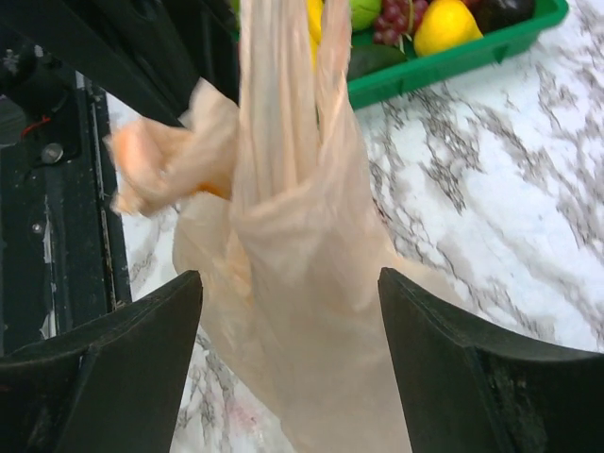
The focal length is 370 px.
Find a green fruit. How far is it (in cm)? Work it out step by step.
Location: (370, 58)
Opposite edges: (368, 44), (377, 70)
Span in the image = sqrt((377 - 368)**2 + (70 - 44)**2) = 28 px
Physical span ~ 3.1 cm
Depth = focal length * physical span / span in the image = 370 * 3.1 / 28 = 41.0 cm
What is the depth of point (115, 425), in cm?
8.2
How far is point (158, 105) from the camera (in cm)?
14.0
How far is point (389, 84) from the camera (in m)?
0.416
